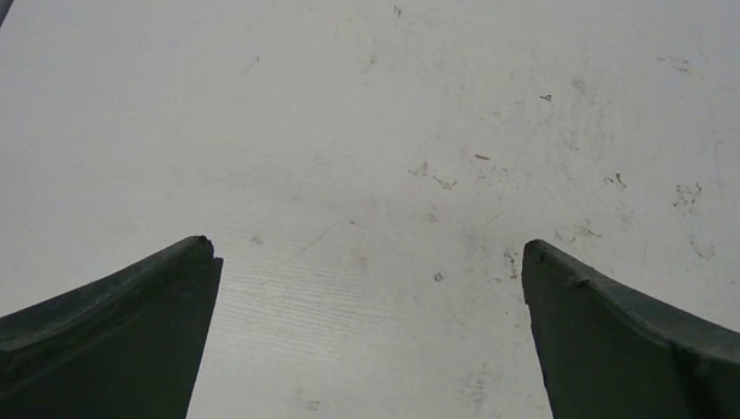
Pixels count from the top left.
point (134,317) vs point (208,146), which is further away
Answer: point (208,146)
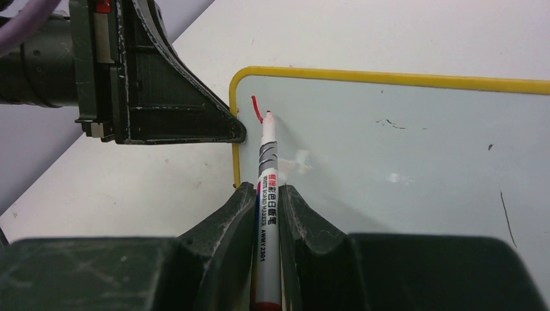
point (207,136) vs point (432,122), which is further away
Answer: point (207,136)
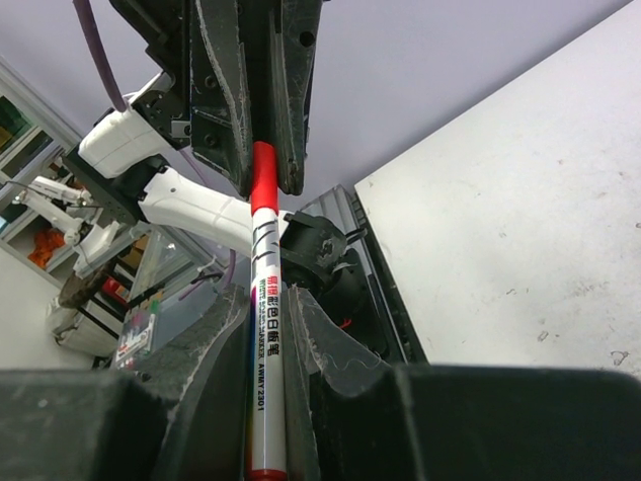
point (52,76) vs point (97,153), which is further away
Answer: point (52,76)
